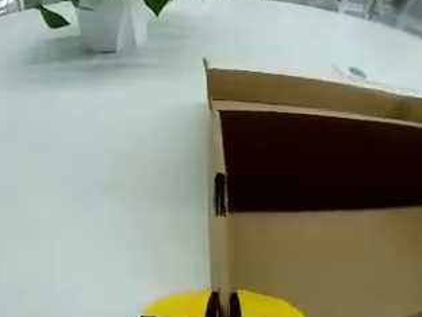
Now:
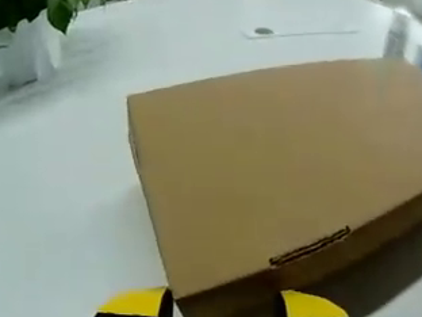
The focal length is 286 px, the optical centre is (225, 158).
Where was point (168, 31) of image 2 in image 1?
[262, 43]
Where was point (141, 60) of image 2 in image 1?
[228, 66]
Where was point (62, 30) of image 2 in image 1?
[155, 10]
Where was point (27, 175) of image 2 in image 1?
[78, 153]
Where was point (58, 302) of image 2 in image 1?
[73, 303]
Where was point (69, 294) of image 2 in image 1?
[87, 300]
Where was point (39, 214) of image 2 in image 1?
[79, 202]
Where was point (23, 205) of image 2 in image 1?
[65, 185]
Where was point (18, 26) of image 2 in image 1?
out of view
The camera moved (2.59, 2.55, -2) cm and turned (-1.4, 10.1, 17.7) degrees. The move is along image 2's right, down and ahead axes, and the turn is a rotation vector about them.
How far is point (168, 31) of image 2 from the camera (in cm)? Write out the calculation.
In image 1: (262, 43)
Lens distortion: too large to triangulate
Depth ≈ 57.1 cm
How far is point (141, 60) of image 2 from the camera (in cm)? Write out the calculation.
In image 1: (228, 66)
Lens distortion: too large to triangulate
Depth ≈ 46.8 cm
